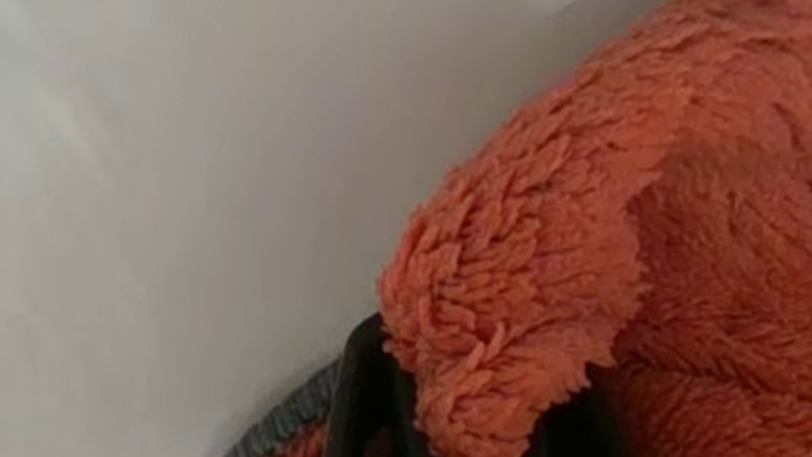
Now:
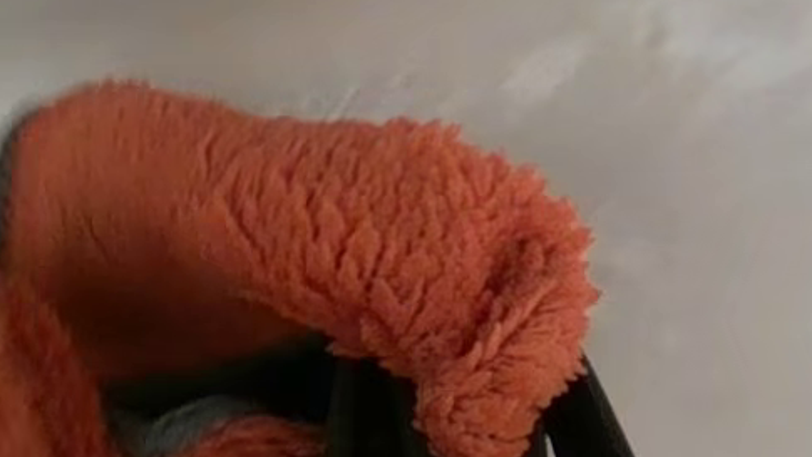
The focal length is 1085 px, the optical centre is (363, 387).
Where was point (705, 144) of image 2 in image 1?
out of view
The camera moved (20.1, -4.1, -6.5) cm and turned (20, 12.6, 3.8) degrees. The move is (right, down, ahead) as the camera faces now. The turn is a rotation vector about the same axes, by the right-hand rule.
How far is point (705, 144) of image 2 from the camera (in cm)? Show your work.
Match in image 1: out of view, so can't triangulate
Depth ≈ 20.6 cm
